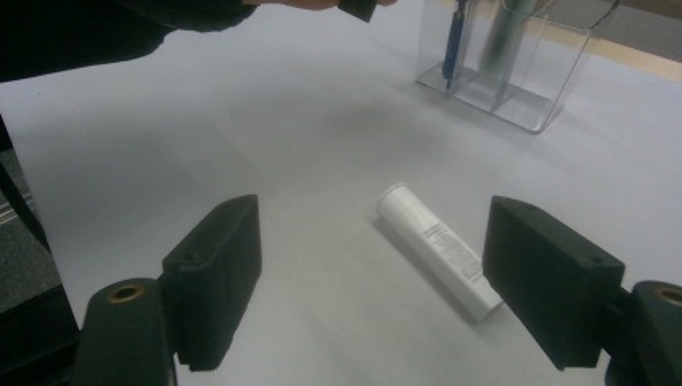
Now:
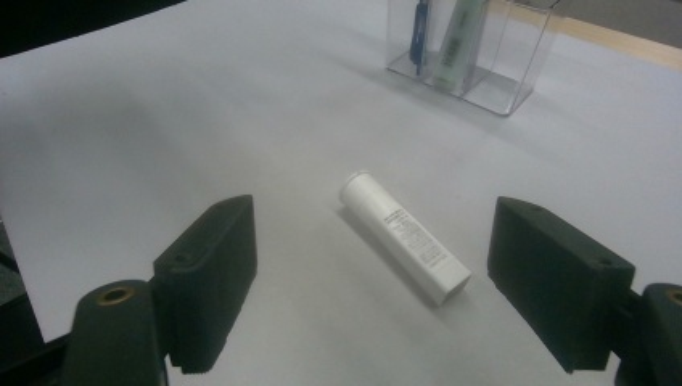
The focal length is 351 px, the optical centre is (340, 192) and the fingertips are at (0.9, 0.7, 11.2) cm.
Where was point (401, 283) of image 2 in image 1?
[439, 298]
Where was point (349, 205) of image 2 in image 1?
[386, 217]
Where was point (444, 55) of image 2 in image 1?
[478, 71]
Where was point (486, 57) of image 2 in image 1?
[518, 74]
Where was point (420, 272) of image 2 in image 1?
[461, 287]
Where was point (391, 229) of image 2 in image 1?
[431, 243]
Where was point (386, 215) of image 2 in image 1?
[425, 229]
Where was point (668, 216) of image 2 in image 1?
out of view
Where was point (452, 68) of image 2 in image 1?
[482, 83]
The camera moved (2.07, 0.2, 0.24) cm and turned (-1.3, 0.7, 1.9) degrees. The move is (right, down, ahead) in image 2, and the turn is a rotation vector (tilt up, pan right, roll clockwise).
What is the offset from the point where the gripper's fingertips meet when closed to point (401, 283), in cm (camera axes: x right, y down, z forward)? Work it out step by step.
Match in image 1: (439, 298)
Lens distortion: small
Corrected for the turn = (439, 298) rotated by (1.3, -0.7, -1.9) degrees = (437, 286)
Parallax in x = 437 - 401 = 36 px
Pixels from centre = 437 - 340 = 97 px
Depth = (focal length * move right - pixels from centre * move ahead) / parallax = (351 * 2.07 - 97 * 0.24) / 36 = (726.57 - 23.28) / 36 = 703.29 / 36 = 19.5 cm
Right of the camera = (x - centre x) * depth / focal length = (401 - 340) * 19.5 / 351 = 3.4 cm
Down from the camera = (y - centre y) * depth / focal length = (283 - 192) * 19.5 / 351 = 5.1 cm
From the fingertips = (right, down, depth) - fingertips = (3.4, 5.1, 19.5) - (0.9, 0.7, 11.2) = (2.5, 4.4, 8.3) cm
Would closing now pinch that exact spot? no
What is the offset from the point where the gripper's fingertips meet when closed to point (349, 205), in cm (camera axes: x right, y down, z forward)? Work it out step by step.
Match in image 1: (386, 217)
Lens distortion: small
Corrected for the turn = (386, 217) rotated by (1.3, -0.7, -1.9) degrees = (382, 208)
Parallax in x = 382 - 349 = 33 px
Pixels from centre = 382 - 340 = 42 px
Depth = (focal length * move right - pixels from centre * move ahead) / parallax = (351 * 2.07 - 42 * 0.24) / 33 = (726.57 - 10.08) / 33 = 716.49 / 33 = 21.7 cm
Right of the camera = (x - centre x) * depth / focal length = (349 - 340) * 21.7 / 351 = 0.6 cm
Down from the camera = (y - centre y) * depth / focal length = (205 - 192) * 21.7 / 351 = 0.8 cm
From the fingertips = (right, down, depth) - fingertips = (0.6, 0.8, 21.7) - (0.9, 0.7, 11.2) = (-0.3, 0.1, 10.5) cm
Would closing now pinch that exact spot? no
